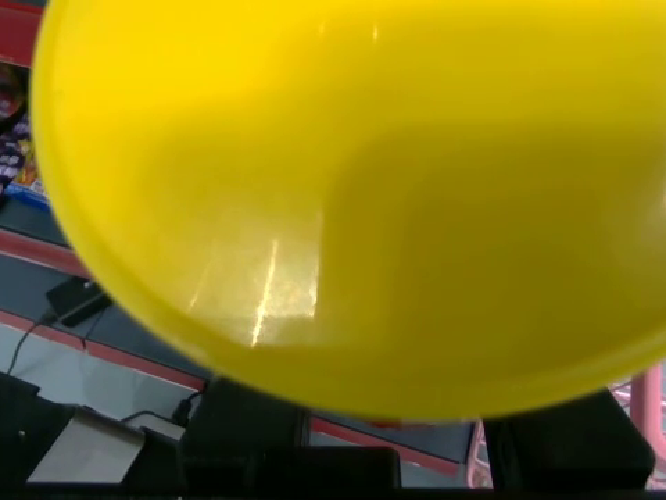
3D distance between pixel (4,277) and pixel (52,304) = 7 in
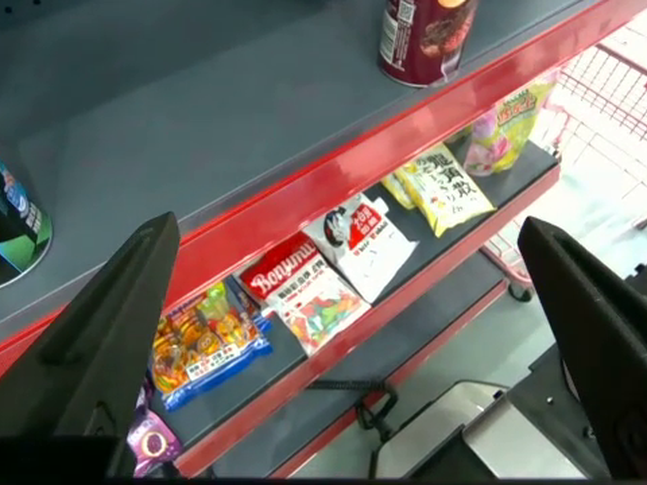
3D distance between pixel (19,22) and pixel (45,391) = 18 in
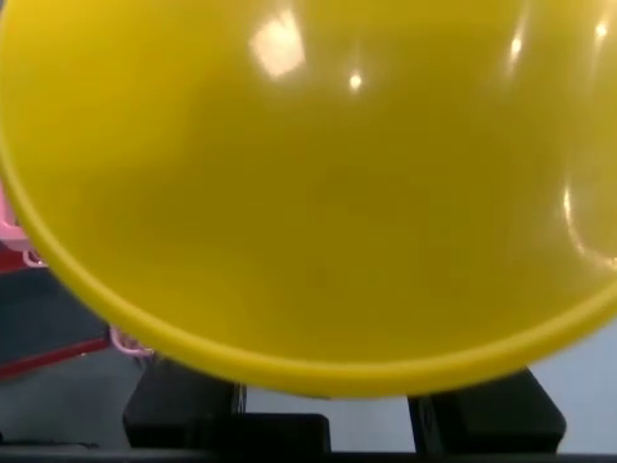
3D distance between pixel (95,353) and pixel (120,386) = 4 in
